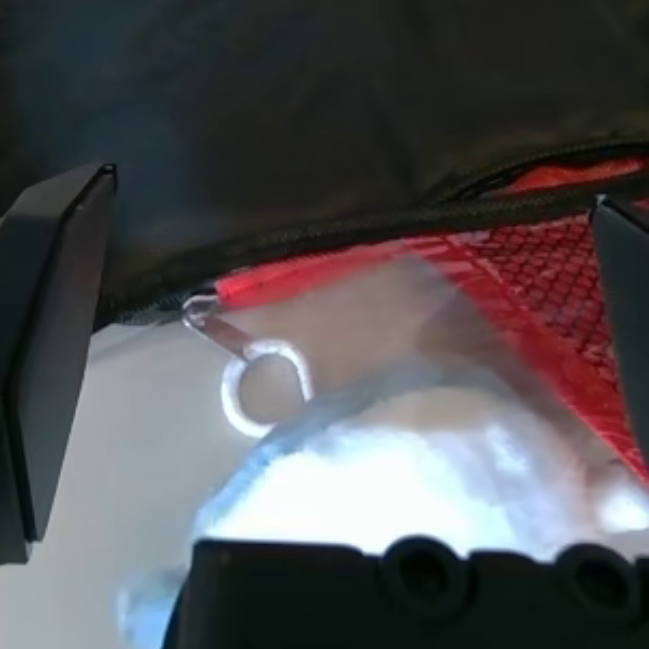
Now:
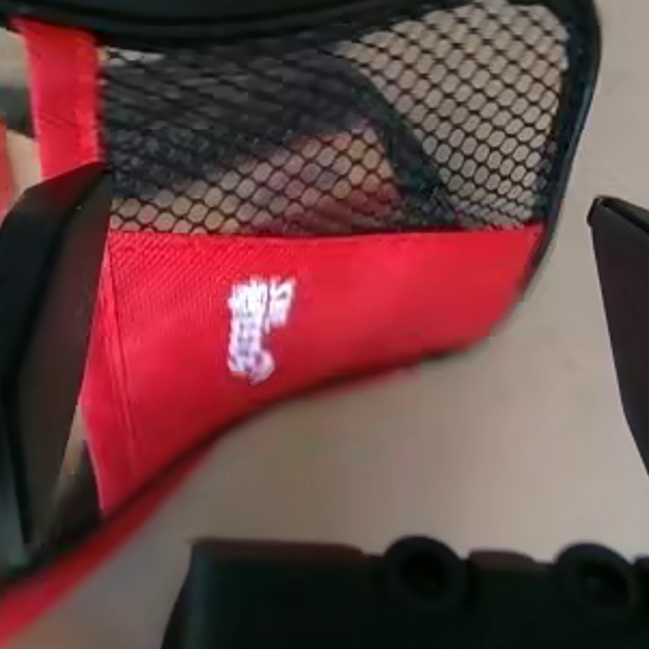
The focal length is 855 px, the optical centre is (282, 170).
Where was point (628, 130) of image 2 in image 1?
out of view
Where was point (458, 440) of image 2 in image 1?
out of view
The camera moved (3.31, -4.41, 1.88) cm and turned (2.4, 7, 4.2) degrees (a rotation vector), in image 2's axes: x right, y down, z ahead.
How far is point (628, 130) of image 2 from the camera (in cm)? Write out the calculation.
Match in image 1: out of view, so can't triangulate
Estimated depth ≈ 29.6 cm
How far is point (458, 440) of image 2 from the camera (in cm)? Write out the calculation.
Match in image 1: out of view, so can't triangulate
Estimated depth ≈ 23.6 cm
